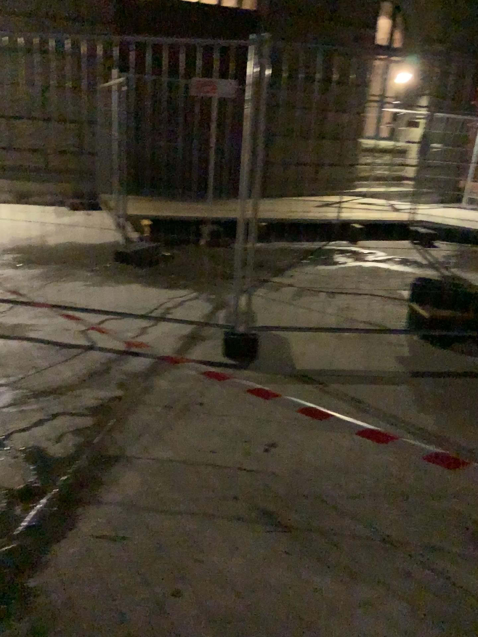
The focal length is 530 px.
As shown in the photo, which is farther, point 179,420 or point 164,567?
point 179,420

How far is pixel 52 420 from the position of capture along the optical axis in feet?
8.54

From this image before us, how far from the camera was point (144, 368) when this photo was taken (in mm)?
3262

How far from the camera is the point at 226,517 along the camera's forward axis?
2014mm

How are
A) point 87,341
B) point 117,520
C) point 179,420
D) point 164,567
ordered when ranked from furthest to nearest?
1. point 87,341
2. point 179,420
3. point 117,520
4. point 164,567

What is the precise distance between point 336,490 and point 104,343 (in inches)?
77.9

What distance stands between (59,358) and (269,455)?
5.13 feet

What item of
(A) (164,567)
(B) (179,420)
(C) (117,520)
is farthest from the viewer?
(B) (179,420)

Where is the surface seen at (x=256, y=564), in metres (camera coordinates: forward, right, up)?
(1.79, 0.06, -0.86)

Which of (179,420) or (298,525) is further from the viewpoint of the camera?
(179,420)

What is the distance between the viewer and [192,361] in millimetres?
3395

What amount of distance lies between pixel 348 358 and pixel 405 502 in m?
1.48

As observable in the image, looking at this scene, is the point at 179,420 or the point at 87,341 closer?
the point at 179,420

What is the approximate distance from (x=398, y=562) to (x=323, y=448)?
73cm

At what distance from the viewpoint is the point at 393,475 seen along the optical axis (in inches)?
92.4

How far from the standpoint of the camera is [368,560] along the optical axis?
1.85 metres

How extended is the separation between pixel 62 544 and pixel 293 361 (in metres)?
2.02

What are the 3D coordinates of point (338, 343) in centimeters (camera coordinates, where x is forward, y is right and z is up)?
(376, 71, -23)

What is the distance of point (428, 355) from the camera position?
3648 mm

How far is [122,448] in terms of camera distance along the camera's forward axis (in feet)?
7.96

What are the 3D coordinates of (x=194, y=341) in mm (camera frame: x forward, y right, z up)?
(3701, -307, -205)

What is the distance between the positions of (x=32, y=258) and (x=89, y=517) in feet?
7.67

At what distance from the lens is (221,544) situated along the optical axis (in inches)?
73.6
